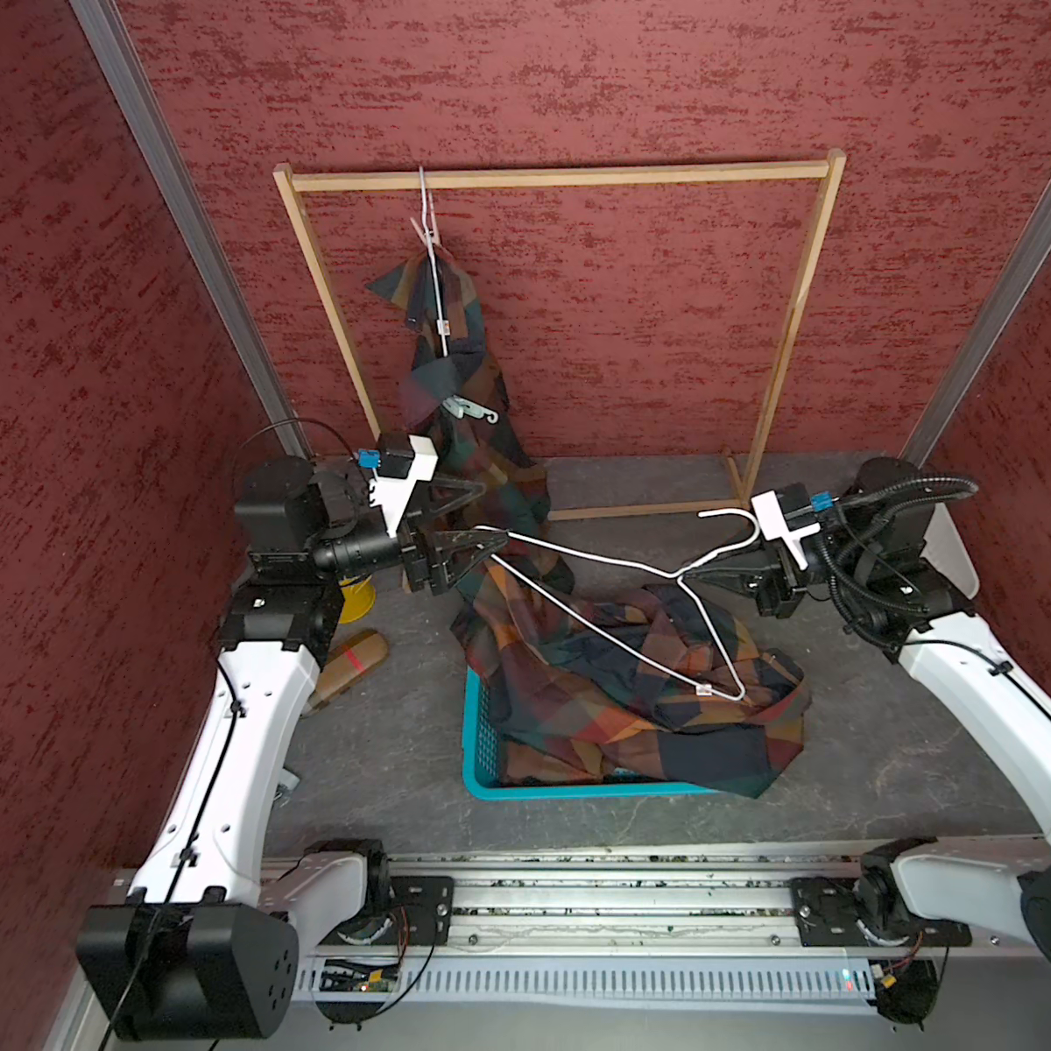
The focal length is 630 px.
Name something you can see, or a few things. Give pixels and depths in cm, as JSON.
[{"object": "mint green clothespin", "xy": [458, 406], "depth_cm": 70.1}, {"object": "teal plastic basket", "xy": [483, 751], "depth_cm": 80.9}]
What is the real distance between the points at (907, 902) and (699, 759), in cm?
24.5
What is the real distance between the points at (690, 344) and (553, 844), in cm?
77.7
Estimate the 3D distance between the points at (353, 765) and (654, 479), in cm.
70.8
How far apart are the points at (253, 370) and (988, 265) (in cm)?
118.4
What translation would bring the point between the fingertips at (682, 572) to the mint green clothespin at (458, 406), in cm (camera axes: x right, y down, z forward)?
-23.4, -17.6, 8.3
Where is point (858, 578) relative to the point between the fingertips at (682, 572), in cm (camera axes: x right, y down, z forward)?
15.5, 0.2, -3.9
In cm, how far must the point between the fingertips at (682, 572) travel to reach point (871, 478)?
18.9
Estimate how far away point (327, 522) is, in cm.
57.2
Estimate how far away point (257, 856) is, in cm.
43.3
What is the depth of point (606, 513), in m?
1.120
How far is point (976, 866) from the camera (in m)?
0.557
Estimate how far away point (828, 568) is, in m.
0.601
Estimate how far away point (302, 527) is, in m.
0.536
